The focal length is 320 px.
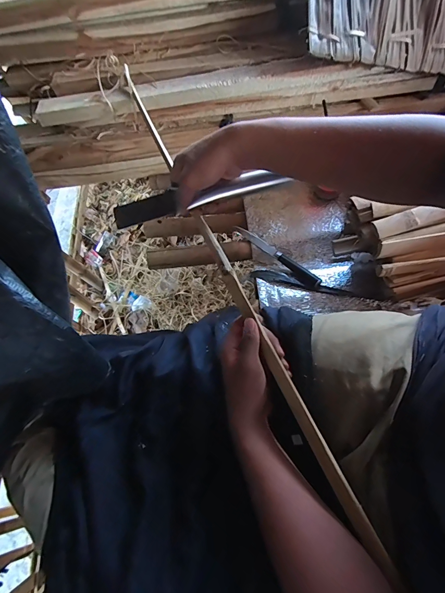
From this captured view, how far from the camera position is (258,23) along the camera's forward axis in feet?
2.196

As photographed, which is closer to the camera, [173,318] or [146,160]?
[146,160]

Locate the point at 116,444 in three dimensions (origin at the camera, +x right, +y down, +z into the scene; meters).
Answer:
(-0.160, 0.224, 0.485)

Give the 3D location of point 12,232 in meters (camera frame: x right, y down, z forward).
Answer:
(-0.307, -0.094, 0.470)

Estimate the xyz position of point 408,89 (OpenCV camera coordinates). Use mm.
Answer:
(397, -442, 687)

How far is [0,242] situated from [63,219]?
1252 mm

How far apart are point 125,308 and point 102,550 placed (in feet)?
2.917

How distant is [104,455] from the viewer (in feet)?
1.559

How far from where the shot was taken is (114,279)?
49.83 inches

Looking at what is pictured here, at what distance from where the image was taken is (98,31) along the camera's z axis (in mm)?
659

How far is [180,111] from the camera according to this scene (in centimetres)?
69.4

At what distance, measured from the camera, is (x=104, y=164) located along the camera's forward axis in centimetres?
72.0

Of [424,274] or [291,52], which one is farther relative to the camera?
[291,52]

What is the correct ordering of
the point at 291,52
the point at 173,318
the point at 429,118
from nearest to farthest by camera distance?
the point at 429,118, the point at 291,52, the point at 173,318

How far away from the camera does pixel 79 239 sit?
128.6 cm

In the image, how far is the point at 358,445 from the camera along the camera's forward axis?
388 mm

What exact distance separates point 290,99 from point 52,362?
0.684m

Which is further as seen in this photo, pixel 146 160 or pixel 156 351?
pixel 146 160

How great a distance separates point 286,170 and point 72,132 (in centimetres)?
53.7

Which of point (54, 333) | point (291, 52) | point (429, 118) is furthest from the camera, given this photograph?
point (291, 52)

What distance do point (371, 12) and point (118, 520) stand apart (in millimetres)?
895

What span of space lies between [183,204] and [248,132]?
0.453 ft

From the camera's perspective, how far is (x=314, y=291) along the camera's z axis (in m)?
0.629
